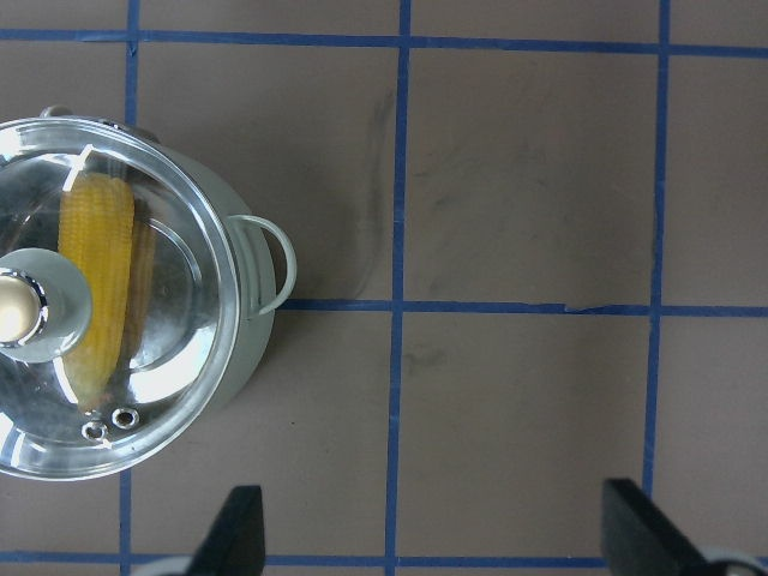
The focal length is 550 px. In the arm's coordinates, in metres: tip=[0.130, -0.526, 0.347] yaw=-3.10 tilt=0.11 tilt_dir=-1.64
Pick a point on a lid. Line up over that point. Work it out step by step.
Lid: pixel (121, 305)
Spot straight below the gripper: (397, 359)
Error right in the picture ≈ -0.202 m
Error up in the picture ≈ 0.054 m
Picture right, in the arm's axes = (cos(yaw), sin(yaw)) = (cos(-3.10), sin(-3.10)) = (-0.999, -0.042)
Picture up, in the arm's axes = (-sin(yaw), cos(yaw)) = (0.042, -0.999)
Move = error right · picture right + error up · picture up = -0.202 · (-0.999, -0.042) + 0.054 · (0.042, -0.999) = (0.204, -0.045) m
New position = tip + move = (0.130, -0.526) + (0.204, -0.045) = (0.334, -0.571) m
Length of the move = √(0.204² + (-0.045)²) = 0.209 m
Lined up before moving (within 0.02 m)? 0.209 ≥ 0.02, so no
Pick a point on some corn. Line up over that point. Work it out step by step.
Corn: pixel (97, 209)
Spot straight below the gripper: (397, 359)
Error right in the picture ≈ -0.218 m
Error up in the picture ≈ 0.124 m
Picture right, in the arm's axes = (cos(yaw), sin(yaw)) = (cos(-3.10), sin(-3.10)) = (-0.999, -0.042)
Picture up, in the arm's axes = (-sin(yaw), cos(yaw)) = (0.042, -0.999)
Move = error right · picture right + error up · picture up = -0.218 · (-0.999, -0.042) + 0.124 · (0.042, -0.999) = (0.223, -0.115) m
New position = tip + move = (0.130, -0.526) + (0.223, -0.115) = (0.353, -0.641) m
Length of the move = √(0.223² + (-0.115)²) = 0.251 m
Lined up before moving (within 0.02 m)? 0.251 ≥ 0.02, so no
